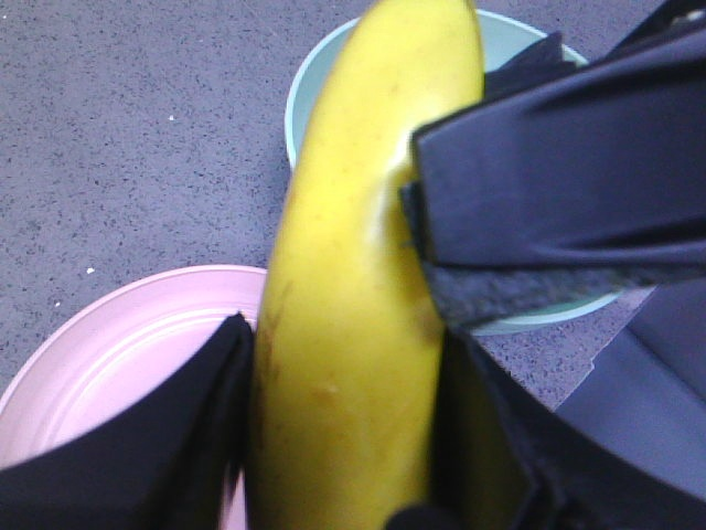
Work out how far the surface at (418, 117) is from the camera's viewpoint.
[a] 4 in [b] 7 in
Answer: [a] 4 in
How far into the scene is the surface at (322, 70), counting from the camera?
[a] 3 in [b] 5 in [c] 12 in [d] 1 in
Answer: [c] 12 in
Of the surface at (296, 94) and the surface at (68, 36), which one is farther from the camera?
[a] the surface at (68, 36) [b] the surface at (296, 94)
Answer: [a] the surface at (68, 36)
closer to camera: the surface at (328, 487) or the surface at (75, 281)?
[a] the surface at (75, 281) [b] the surface at (328, 487)
Answer: [b] the surface at (328, 487)
